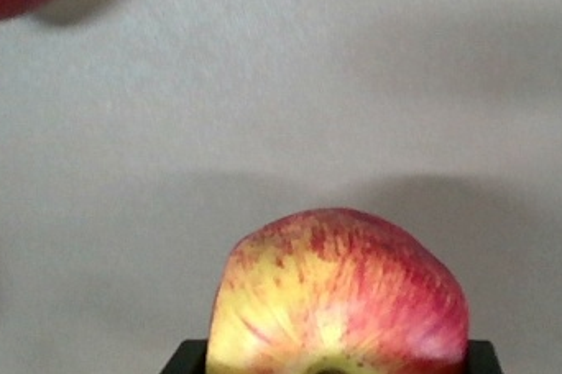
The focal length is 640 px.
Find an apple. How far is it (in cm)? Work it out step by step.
Pixel: (339, 328)
Endpoints: (208, 359), (462, 372)
Size in pixels = √((462 - 208)² + (372 - 359)²) = 254 px
True size ≈ 5.7 cm
Depth = focal length · true size / size in pixels = 640 · 5.7 / 254 = 14.4 cm
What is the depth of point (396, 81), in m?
0.226
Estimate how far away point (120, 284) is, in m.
0.245
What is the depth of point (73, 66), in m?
0.232
